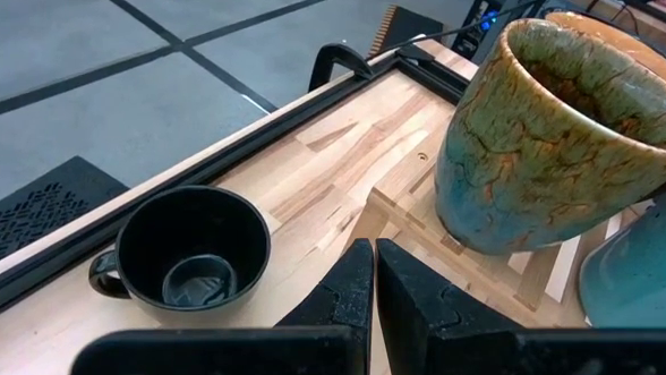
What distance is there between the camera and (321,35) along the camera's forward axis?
261.9 cm

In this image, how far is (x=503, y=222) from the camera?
190 millimetres

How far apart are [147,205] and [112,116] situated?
1.646 metres

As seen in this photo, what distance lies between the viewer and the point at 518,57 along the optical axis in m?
0.198

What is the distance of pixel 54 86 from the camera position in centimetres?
171.1

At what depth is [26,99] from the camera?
1.620 m

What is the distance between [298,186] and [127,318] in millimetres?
229

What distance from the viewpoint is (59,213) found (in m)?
0.661

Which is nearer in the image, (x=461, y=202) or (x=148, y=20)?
(x=461, y=202)

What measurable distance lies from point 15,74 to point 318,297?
2257mm

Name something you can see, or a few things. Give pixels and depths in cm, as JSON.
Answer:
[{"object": "black mug", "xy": [191, 254], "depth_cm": 35.5}, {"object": "brown mug", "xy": [563, 131], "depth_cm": 14.5}]

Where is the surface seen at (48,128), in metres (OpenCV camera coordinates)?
(-1.190, -0.246, 1.540)

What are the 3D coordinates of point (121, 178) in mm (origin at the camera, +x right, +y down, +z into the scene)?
(-833, -35, 1454)

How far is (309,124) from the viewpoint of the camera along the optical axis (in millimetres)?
542

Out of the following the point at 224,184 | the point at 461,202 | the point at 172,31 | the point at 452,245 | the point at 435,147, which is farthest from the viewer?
the point at 172,31

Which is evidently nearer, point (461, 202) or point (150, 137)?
point (461, 202)

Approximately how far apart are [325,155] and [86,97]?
1687 mm

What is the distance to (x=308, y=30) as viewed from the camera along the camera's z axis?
103.49 inches
